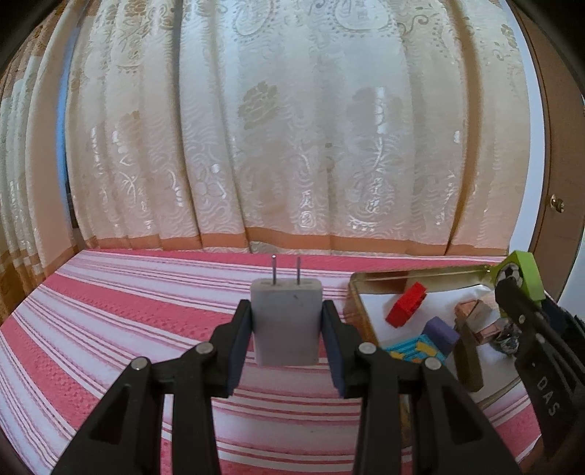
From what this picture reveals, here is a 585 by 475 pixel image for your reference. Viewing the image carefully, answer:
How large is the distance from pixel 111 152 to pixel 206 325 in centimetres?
39.1

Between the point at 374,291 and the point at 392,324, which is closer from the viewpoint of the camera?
the point at 392,324

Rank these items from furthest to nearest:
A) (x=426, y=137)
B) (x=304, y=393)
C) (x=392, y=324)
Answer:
(x=426, y=137) > (x=392, y=324) > (x=304, y=393)

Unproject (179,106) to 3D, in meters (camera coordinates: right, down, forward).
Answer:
(-0.180, -0.241, 0.289)

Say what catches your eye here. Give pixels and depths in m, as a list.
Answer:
- white two-pronged plastic charger (286, 322): 0.112 m

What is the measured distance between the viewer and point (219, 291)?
311mm

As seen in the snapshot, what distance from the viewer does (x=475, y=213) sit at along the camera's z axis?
34.0cm

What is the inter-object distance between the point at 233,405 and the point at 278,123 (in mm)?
365

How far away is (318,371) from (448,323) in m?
0.185

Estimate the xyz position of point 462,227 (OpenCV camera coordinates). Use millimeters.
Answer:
(371, -48, 361)

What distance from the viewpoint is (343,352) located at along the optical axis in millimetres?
76

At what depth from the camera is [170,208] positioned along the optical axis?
37.4 cm

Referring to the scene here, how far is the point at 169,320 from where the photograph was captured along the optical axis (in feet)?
0.813

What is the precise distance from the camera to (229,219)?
378mm

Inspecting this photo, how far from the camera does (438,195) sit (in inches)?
13.72

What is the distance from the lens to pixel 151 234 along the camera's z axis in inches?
16.17

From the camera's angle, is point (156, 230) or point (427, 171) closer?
point (427, 171)

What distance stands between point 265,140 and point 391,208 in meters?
0.245
